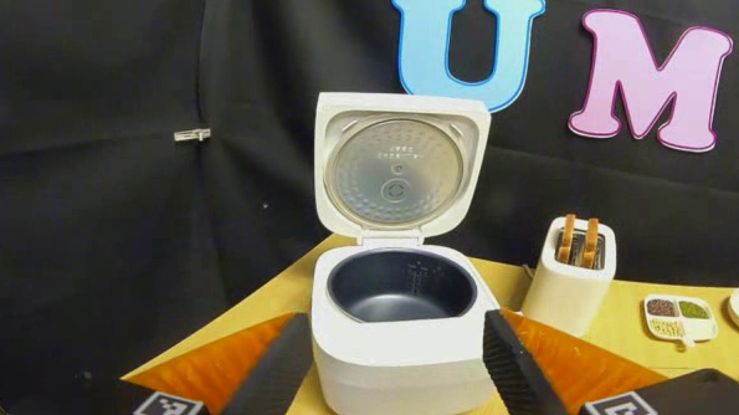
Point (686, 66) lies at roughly 57cm from the camera.
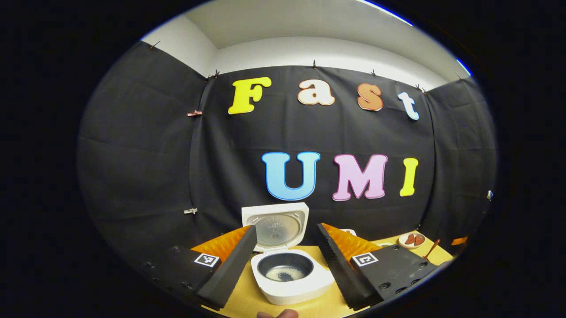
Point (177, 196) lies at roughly 66cm from the camera.
